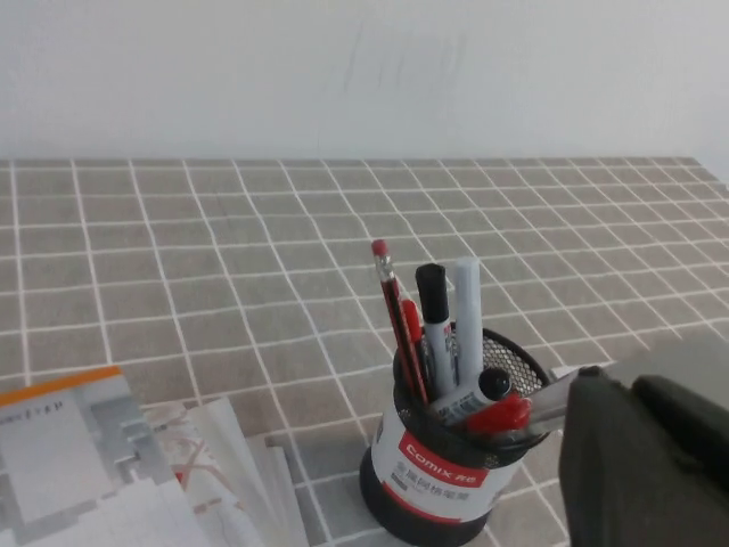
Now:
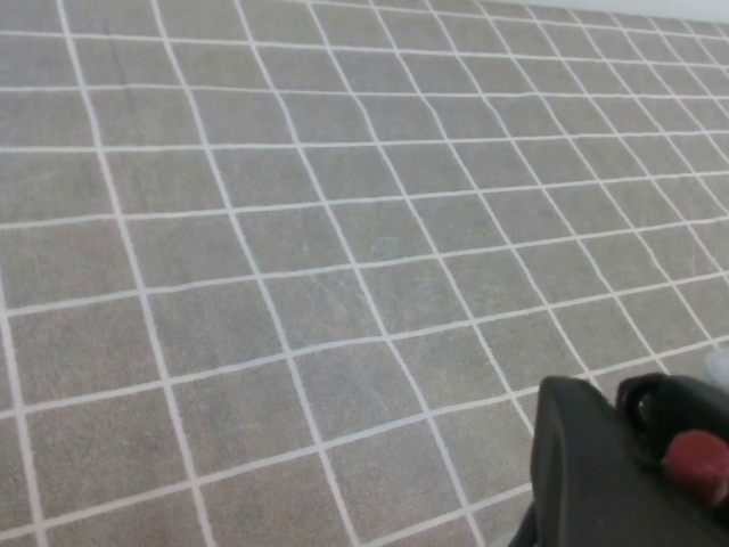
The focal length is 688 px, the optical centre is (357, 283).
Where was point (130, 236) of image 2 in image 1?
[233, 283]
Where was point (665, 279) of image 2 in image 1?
[559, 306]
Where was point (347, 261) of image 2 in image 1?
[352, 295]
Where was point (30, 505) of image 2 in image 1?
[194, 389]
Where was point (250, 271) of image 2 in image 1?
[296, 299]
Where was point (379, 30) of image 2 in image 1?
[372, 180]
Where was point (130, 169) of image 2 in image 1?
[231, 255]
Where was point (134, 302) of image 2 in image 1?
[237, 312]
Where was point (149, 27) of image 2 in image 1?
[238, 188]
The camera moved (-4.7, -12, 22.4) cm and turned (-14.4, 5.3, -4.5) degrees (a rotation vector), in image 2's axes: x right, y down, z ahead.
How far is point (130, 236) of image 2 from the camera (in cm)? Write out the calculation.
Same point in image 1: (233, 283)
Lens distortion: small
Without the rotation = (233, 283) rotated by (14.4, -5.3, 4.5) degrees = (168, 91)
Parallax in y = 91 - 236 = -145 px
Pixels from centre = 91 - 283 = -192 px
Depth = (focal length × move down - pixels from centre × move ahead) / parallax = (688 × (-12) - (-192) × 22.4) / (-145) = (-8256 - (-4300.8)) / (-145) = -3955.2 / (-145) = 27.3 cm
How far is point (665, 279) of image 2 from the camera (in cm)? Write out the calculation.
Same point in image 1: (559, 306)
Lens distortion: small
Without the rotation = (559, 306) rotated by (14.4, -5.3, 4.5) degrees = (499, 146)
Parallax in x = 499 - 665 = -166 px
Pixels from centre = 499 - 357 = 142 px
Depth = (focal length × move right - pixels from centre × move ahead) / parallax = (688 × (-4.7) - 142 × 22.4) / (-166) = (-3233.6 - 3180.8) / (-166) = -6414.4 / (-166) = 38.6 cm
